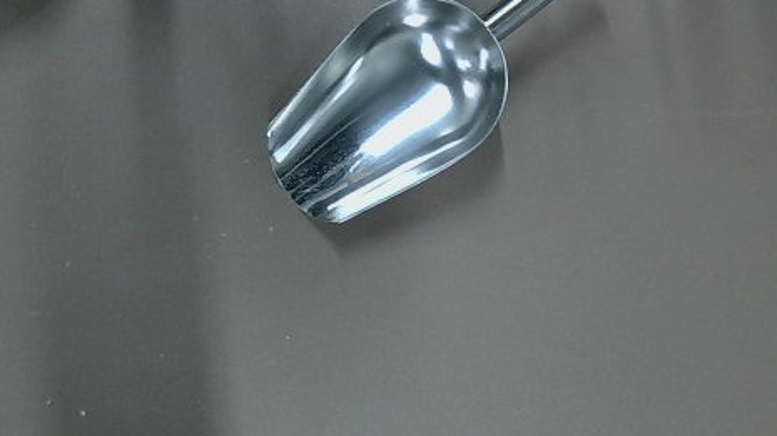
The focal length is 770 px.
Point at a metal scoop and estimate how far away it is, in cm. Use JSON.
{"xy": [406, 96], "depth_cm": 44.6}
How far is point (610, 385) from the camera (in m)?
0.454
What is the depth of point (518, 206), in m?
0.466
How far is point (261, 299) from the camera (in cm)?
44.5
